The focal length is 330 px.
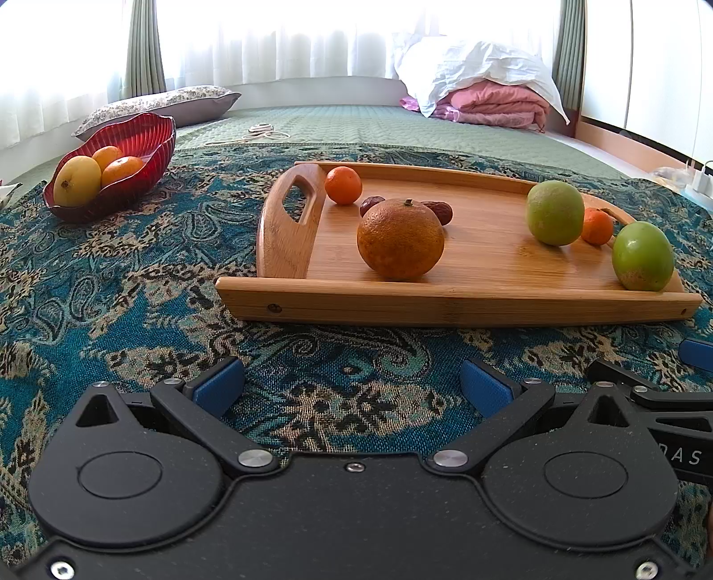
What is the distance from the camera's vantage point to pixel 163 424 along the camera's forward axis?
0.263 ft

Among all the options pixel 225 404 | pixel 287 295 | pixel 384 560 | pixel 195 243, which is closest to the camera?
pixel 384 560

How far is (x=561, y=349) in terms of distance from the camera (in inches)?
6.50

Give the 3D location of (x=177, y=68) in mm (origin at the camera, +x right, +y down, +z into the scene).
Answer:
(-913, -1093, 1281)

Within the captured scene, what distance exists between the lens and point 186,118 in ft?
3.444

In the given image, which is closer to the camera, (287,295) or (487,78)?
(287,295)

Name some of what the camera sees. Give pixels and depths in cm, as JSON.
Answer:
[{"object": "red bowl", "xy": [147, 142], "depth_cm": 41.0}, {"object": "blue paisley cloth", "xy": [112, 289], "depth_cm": 19.4}, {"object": "wooden tray", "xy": [468, 307], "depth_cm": 16.8}, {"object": "pillow", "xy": [156, 104], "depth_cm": 96.1}]

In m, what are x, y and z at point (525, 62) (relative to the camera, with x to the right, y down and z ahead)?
(0.746, -0.949, 1.073)

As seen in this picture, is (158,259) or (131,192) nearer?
(158,259)

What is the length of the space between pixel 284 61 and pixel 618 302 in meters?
1.667

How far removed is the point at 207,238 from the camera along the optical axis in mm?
253

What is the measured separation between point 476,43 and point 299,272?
145.2 centimetres

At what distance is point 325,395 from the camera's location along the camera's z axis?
0.139 metres

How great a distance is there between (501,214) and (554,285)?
12.3cm

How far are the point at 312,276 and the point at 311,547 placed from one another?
17.5 cm

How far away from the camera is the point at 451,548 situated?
0.037 metres

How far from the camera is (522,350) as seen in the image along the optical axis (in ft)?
0.544

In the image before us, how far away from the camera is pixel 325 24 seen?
4.050 ft
